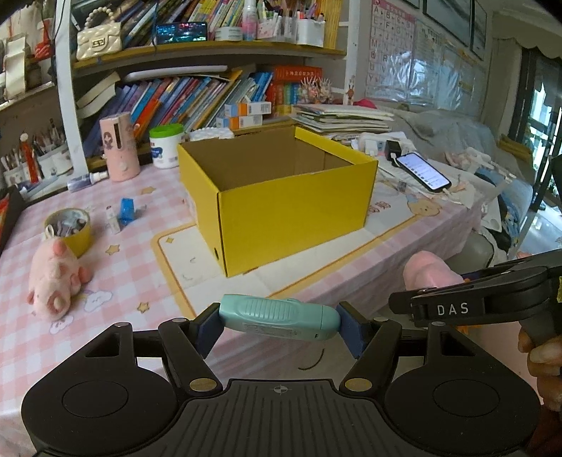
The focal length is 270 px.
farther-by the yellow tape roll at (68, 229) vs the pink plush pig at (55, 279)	0.10 m
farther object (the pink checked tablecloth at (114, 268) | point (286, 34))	point (286, 34)
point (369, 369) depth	0.06 m
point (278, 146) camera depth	0.52 m
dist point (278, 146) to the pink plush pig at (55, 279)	0.45 m
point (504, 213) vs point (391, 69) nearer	point (504, 213)
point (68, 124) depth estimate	0.47 m
